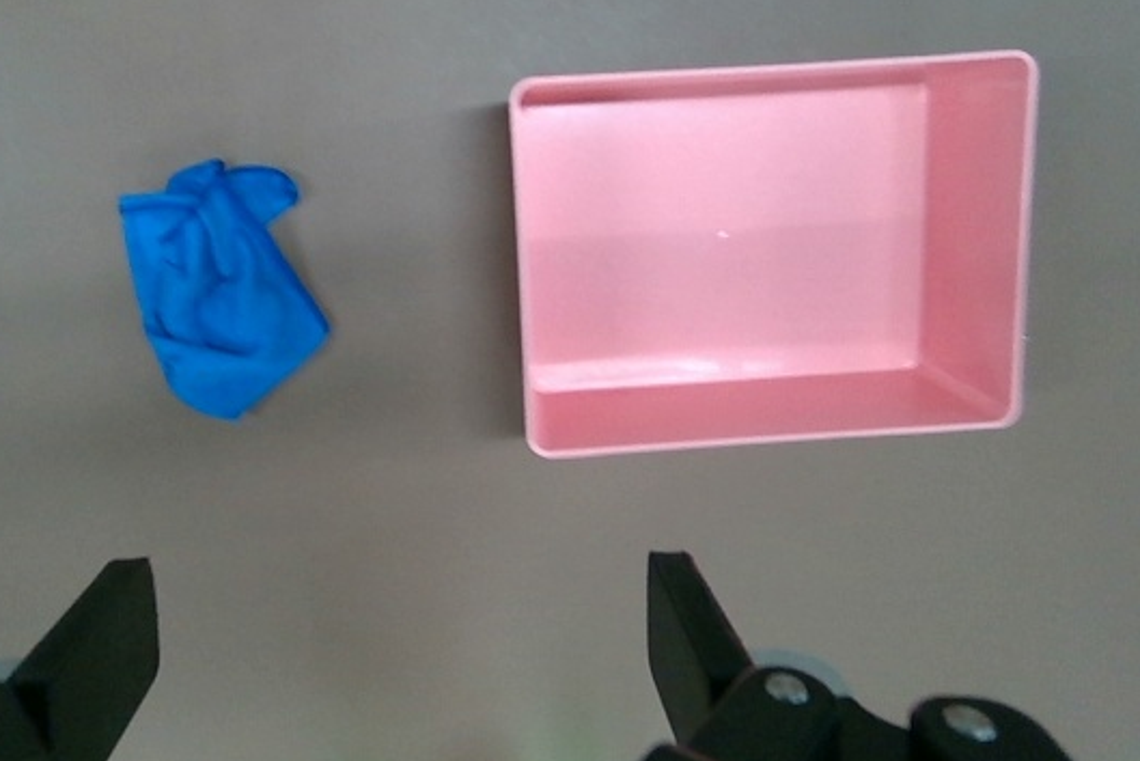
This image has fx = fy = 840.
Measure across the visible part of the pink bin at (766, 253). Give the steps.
Physical size ≈ 33.1 cm
Opposite edges: (519, 269), (1026, 240)
Size in pixels = sqrt((1026 - 519)^2 + (269 - 240)^2) = 508 px
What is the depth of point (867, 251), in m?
0.618
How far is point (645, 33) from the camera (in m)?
0.592
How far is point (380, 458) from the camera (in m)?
0.646
